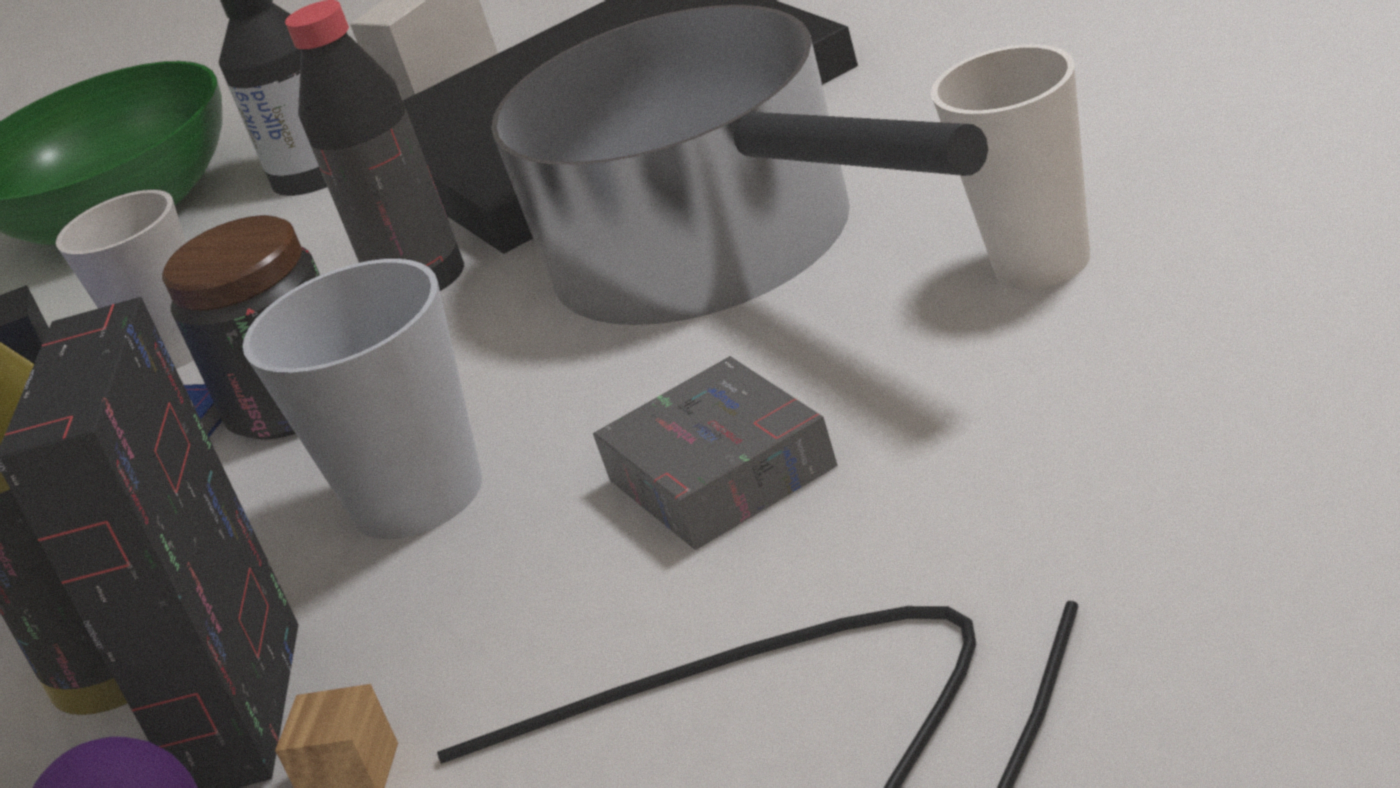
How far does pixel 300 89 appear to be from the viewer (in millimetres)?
1124

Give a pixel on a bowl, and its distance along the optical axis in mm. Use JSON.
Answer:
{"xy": [103, 139], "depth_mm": 1442}

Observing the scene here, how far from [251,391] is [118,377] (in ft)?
0.85

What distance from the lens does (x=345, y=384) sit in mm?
918

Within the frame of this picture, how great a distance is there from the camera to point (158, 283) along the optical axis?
1.15 meters

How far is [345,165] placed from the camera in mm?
1127

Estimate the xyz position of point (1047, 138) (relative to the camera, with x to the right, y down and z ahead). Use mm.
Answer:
(156, -115, 959)

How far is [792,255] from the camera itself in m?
1.07

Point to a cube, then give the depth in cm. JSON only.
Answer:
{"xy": [337, 740], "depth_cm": 81.2}

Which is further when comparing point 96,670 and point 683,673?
point 96,670

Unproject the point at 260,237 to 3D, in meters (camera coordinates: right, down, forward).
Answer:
(-0.219, -0.078, 1.064)

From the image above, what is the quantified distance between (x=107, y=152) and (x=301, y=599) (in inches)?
23.14

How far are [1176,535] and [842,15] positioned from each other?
59.5 cm

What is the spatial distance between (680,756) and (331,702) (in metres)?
0.14

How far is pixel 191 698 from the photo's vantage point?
0.83 meters

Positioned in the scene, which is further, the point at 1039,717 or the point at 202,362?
the point at 202,362

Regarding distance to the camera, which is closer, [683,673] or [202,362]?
[683,673]

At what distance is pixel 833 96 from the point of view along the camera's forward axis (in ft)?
4.08

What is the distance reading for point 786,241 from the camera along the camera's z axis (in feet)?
3.50
